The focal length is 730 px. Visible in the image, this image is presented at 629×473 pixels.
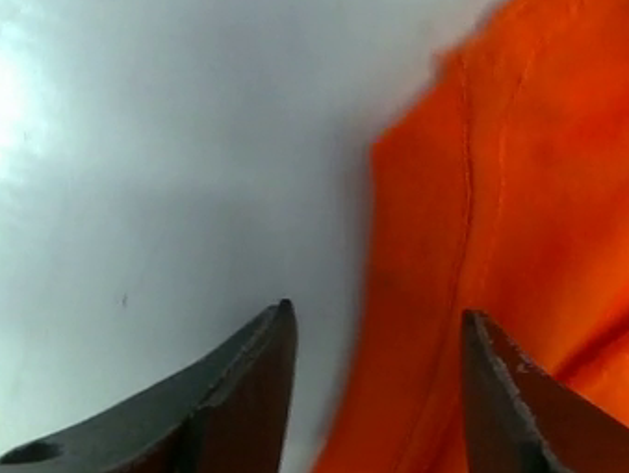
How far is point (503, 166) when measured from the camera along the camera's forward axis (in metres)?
0.148

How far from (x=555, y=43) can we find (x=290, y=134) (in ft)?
0.182

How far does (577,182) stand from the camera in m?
0.151

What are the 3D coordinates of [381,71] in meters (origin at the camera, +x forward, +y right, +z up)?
(0.139, 0.013, 0.032)

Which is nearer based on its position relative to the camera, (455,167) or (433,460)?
(455,167)

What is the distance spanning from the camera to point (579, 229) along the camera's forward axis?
154mm

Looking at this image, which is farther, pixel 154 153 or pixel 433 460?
pixel 433 460

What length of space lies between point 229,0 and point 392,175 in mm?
45

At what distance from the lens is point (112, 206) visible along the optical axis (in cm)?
13.9

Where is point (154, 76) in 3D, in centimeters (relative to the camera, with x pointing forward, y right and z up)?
(13.1, -2.7, 2.8)

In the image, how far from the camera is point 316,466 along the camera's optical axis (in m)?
0.171

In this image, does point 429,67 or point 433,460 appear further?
point 433,460

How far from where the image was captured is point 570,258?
0.155 metres

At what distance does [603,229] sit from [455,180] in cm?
3.7

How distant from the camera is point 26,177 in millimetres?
134

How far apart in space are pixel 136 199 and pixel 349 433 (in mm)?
72

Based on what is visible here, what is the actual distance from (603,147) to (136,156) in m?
0.094

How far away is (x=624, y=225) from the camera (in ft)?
0.504

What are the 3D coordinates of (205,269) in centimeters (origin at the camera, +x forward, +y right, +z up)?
(14.7, -2.1, -0.7)

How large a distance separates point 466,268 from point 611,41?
0.182 feet

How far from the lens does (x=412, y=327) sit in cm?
15.8
